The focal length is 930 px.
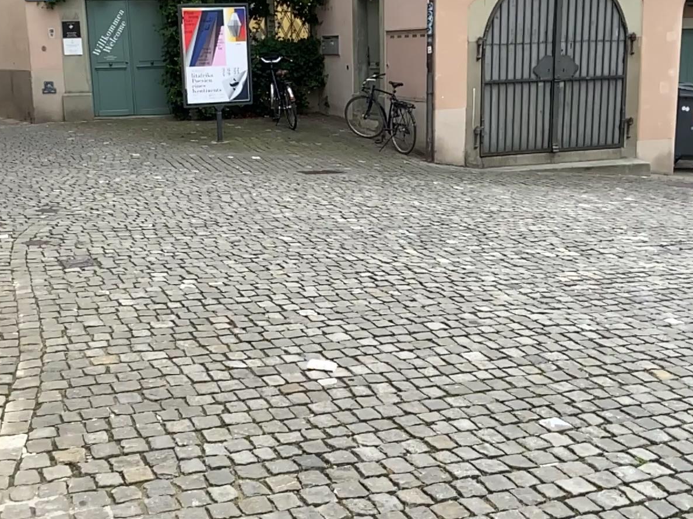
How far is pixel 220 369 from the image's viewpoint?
422 centimetres

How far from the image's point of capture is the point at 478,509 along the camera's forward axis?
308 cm

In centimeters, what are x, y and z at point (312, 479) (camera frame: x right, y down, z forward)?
(-12, 75, 321)

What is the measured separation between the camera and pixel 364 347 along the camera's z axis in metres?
4.63

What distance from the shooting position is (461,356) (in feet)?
15.1

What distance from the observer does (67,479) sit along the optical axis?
10.2ft

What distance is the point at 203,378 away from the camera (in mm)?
4099

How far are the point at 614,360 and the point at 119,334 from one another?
2.43 m

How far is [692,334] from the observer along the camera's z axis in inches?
201

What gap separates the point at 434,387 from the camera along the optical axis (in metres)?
4.15

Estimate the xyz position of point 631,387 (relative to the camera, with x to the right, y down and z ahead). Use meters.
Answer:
(1.27, 0.57, 4.28)

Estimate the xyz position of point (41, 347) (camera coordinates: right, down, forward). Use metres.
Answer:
(-1.46, 0.42, 4.38)

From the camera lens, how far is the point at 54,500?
9.75 feet
